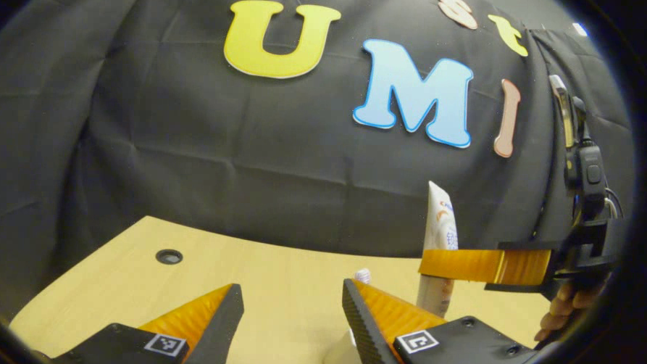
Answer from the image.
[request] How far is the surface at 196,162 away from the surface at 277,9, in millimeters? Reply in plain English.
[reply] It's about 624 mm.
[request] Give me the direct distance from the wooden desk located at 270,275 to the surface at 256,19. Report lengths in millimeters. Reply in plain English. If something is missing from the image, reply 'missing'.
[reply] I'd say 826 mm.
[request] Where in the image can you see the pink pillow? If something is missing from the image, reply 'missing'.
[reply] missing
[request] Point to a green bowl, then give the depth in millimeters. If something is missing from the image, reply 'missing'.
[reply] missing
